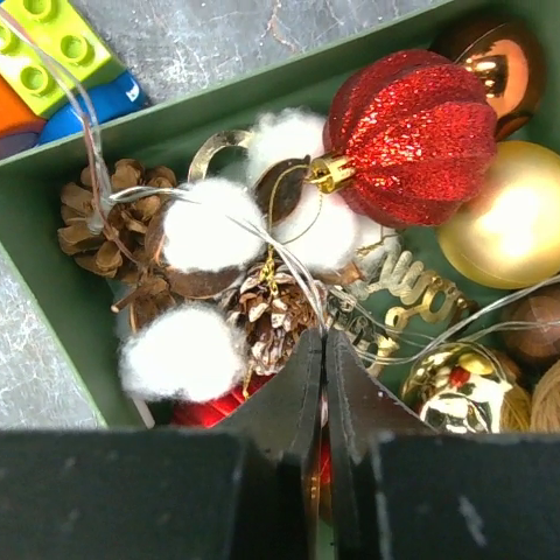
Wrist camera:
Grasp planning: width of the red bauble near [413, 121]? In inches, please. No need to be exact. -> 2 in
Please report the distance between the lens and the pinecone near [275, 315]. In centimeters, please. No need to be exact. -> 18 cm
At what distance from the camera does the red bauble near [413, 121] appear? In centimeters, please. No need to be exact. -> 14 cm
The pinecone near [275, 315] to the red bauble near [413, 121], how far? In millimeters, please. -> 78 mm
